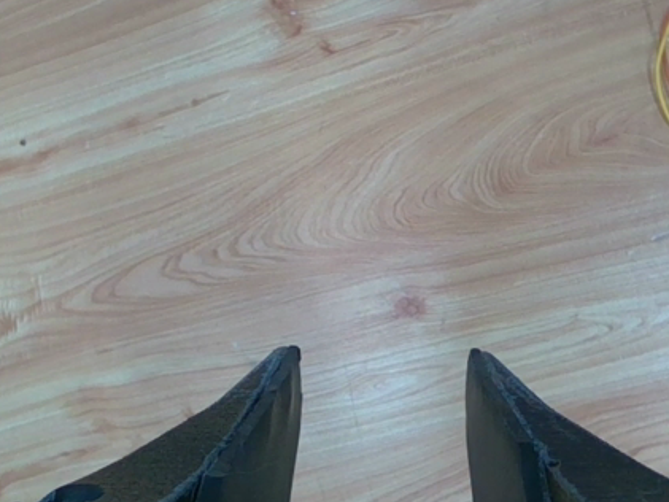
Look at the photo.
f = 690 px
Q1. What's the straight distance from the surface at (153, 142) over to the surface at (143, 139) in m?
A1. 0.006

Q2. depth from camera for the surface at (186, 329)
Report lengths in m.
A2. 0.375

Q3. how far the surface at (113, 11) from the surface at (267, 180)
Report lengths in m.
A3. 0.128

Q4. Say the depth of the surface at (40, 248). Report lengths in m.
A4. 0.394

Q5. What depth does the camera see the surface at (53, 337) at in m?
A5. 0.391

